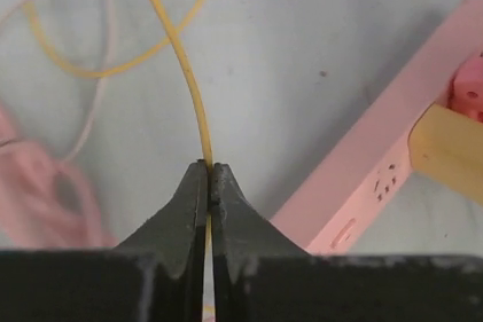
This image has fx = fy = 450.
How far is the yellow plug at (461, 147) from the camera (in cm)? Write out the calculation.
True span ≈ 3.5 cm
Edge pixels: (446, 184), (474, 120)
Span in the image = √((474 - 446)² + (184 - 120)²) = 70 px
Depth = focal length · true span / span in the image = 450 · 3.5 / 70 = 22.5 cm
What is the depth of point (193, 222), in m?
0.094
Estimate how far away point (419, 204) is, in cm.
27.3
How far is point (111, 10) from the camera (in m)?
0.266
